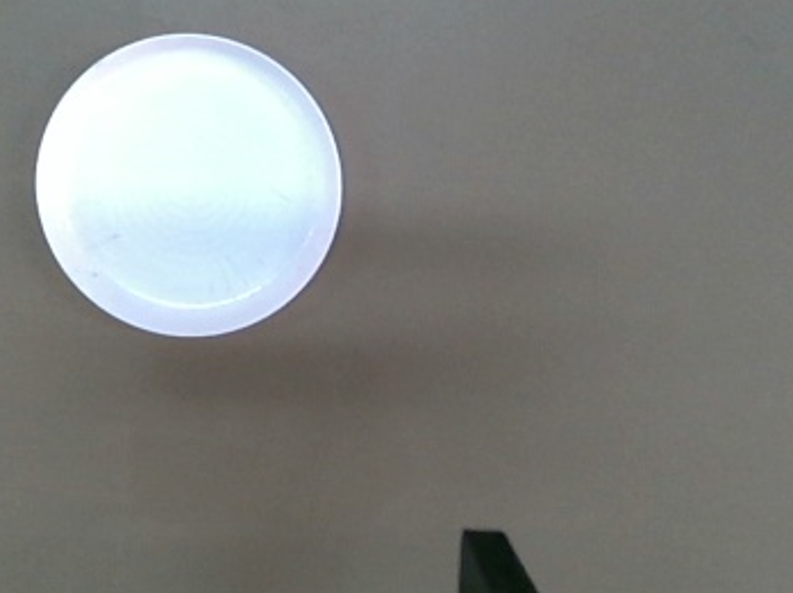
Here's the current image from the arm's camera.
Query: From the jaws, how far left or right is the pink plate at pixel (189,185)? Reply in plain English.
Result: Roughly 3.4 centimeters left for the pink plate at pixel (189,185).
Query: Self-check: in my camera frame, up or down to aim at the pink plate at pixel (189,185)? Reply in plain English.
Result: The gripper should go up.
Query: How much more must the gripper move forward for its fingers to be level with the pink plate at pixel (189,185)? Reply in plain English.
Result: About 39.0 centimeters.
